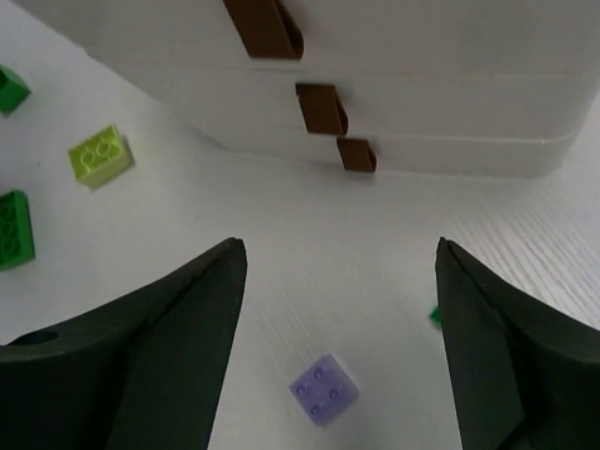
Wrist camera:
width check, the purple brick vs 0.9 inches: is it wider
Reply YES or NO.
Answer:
YES
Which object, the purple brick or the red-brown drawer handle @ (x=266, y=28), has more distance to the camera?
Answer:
purple brick
